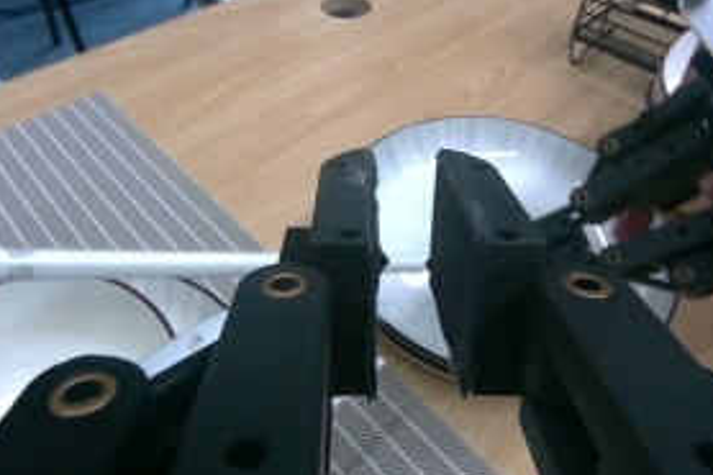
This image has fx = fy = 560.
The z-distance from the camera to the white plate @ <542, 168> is 13.7 in.
